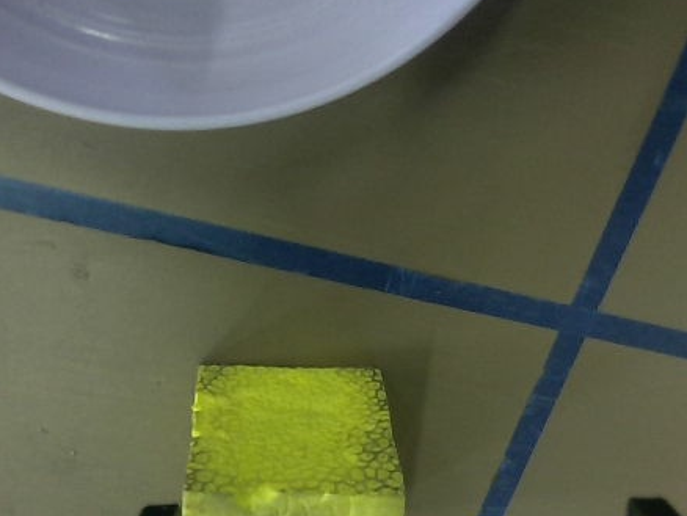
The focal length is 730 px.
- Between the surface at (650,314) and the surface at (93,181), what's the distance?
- Estimated: 0.182 meters.
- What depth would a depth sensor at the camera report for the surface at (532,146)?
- That's 0.216 meters.
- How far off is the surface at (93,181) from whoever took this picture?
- It's 0.208 meters away.
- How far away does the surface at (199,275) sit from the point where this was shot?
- The surface at (199,275) sits about 0.222 meters away.
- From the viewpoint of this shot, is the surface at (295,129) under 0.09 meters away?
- no
